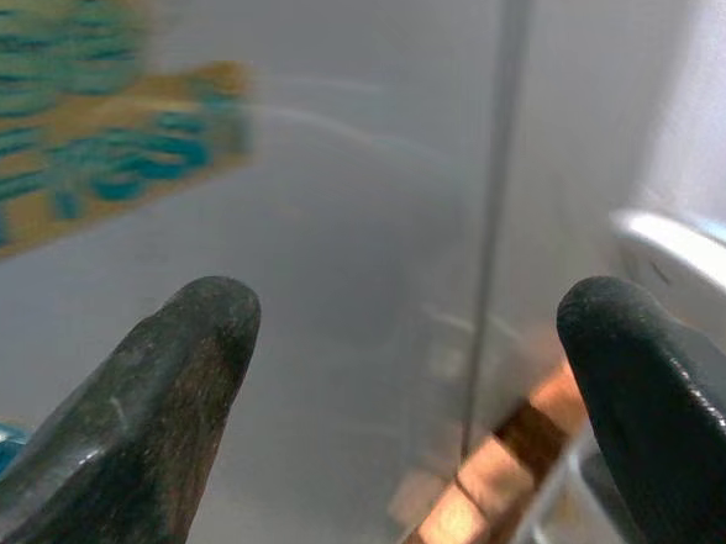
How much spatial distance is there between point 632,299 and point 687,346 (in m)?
0.01

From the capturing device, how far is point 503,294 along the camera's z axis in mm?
533

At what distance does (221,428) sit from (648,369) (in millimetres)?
69

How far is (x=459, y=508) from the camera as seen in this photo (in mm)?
700

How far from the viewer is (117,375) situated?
0.07 metres

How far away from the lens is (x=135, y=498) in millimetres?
60

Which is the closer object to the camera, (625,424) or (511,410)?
(625,424)

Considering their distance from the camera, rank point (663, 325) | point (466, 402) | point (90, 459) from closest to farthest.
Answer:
point (90, 459) < point (663, 325) < point (466, 402)

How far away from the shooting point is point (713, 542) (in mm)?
60

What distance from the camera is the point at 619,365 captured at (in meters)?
0.08

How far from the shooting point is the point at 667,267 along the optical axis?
267 millimetres

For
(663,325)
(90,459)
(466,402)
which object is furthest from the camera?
(466,402)

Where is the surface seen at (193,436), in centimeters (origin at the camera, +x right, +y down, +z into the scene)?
(-2.5, 2.4, 7.4)

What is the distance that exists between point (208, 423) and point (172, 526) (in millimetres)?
15

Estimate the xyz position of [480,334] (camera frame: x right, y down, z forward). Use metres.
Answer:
(0.131, 0.070, 0.552)

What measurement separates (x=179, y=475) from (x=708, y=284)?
254 millimetres

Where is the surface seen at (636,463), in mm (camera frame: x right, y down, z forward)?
(41, 29, 75)

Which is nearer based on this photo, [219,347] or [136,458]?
[136,458]

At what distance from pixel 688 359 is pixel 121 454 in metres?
0.07

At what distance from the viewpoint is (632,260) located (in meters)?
0.31

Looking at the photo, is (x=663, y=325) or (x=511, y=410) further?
(x=511, y=410)

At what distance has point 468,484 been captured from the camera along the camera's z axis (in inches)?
28.47
